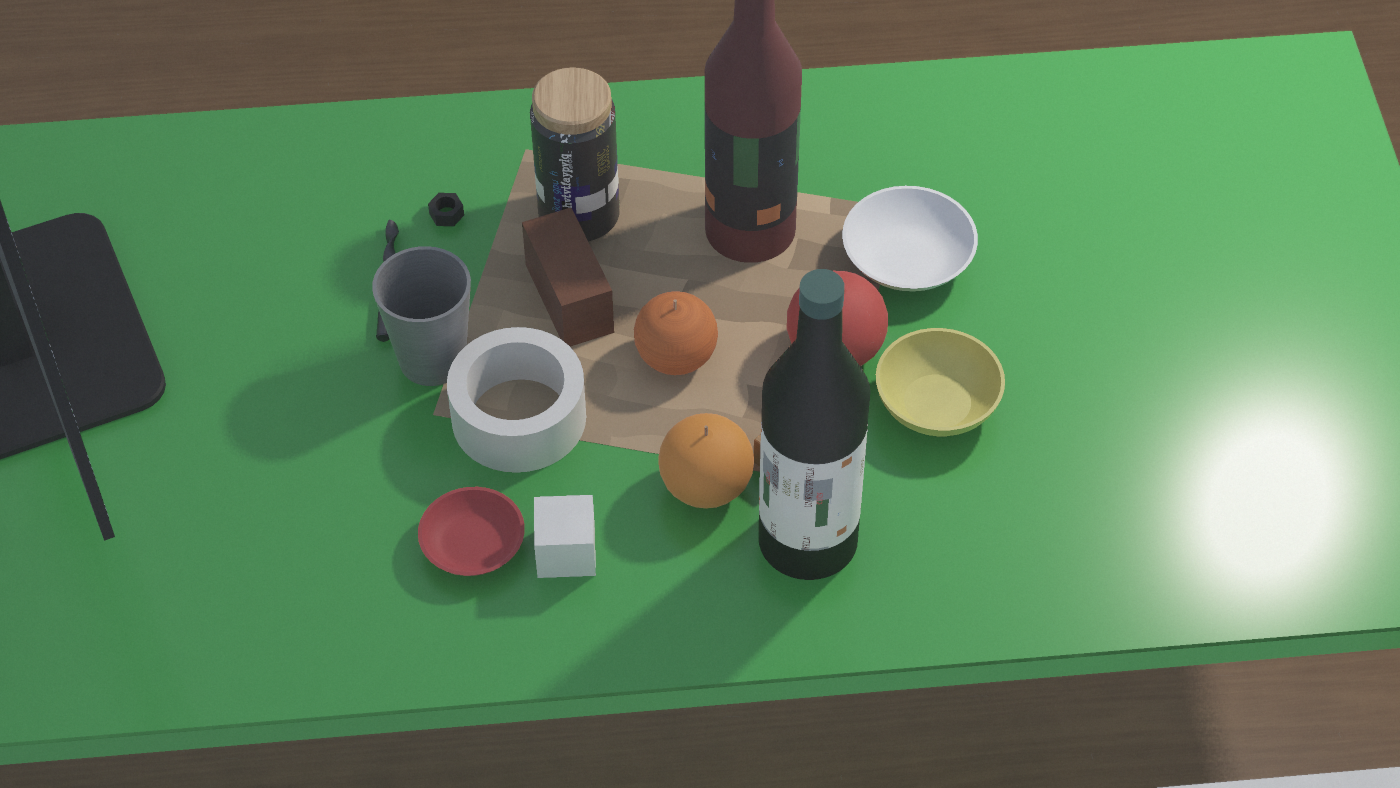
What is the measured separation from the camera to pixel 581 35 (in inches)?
128.44

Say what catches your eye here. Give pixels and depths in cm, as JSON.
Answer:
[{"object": "block", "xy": [568, 277], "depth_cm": 198.4}, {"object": "cup", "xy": [418, 298], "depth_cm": 198.4}]

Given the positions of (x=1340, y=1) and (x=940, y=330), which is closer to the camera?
(x=940, y=330)

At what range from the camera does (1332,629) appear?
184.8 cm

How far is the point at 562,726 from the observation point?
2641mm

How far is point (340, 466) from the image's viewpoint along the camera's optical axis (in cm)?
194.0

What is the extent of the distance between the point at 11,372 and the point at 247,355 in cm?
18.6

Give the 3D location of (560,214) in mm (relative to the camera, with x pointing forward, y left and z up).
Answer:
(2024, 113, 146)

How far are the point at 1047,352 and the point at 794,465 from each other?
1.097 feet

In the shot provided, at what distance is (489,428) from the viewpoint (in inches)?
74.87

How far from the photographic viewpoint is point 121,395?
1.970 meters

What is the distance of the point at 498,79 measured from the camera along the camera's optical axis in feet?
10.547

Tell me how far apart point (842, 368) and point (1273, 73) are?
2.247 ft

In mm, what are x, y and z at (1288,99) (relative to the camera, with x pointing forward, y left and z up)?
(2174, -514, 257)

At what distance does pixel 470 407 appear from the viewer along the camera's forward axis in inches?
75.35

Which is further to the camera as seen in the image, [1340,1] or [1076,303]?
[1340,1]

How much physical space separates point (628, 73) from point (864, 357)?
1.338 meters
